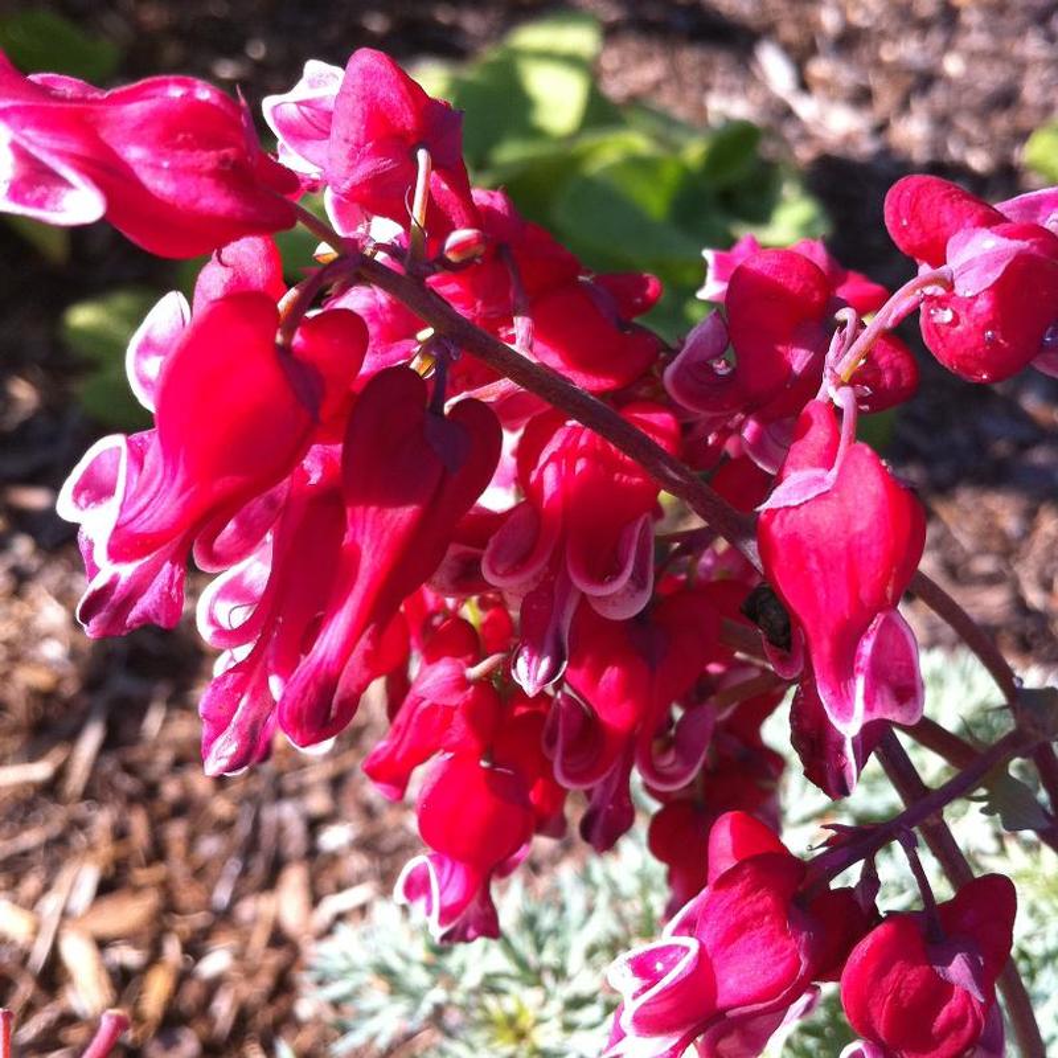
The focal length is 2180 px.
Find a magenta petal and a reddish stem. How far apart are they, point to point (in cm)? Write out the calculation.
Magenta petal: pixel (545, 632), depth ≈ 14.9 cm
Reddish stem: pixel (571, 404), depth ≈ 14.1 cm
Difference in the image plane ≈ 1.5 cm
Depth difference = 14.9 - 14.1 = 0.8 cm
Straight-line distance = sqrt(difference in the image plane^2 + depth difference^2) = sqrt(1.5^2 + 0.8^2) = 1.7 cm
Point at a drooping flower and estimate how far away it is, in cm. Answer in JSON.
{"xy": [845, 575], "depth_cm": 13.7}
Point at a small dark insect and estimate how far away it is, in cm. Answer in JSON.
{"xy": [769, 615], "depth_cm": 14.9}
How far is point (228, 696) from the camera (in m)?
0.149
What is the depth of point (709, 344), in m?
0.149
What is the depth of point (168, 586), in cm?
14.3
